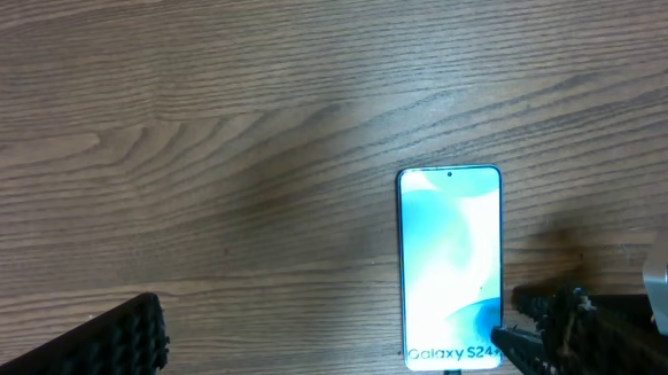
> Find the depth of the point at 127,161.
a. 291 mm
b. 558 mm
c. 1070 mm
a
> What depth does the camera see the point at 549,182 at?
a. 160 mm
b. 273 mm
b
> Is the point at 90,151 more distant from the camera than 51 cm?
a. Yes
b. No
b
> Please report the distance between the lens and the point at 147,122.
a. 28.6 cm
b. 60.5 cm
a
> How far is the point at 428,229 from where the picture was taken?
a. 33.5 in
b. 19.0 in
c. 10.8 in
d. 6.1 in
c
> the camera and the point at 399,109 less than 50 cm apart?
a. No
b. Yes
b
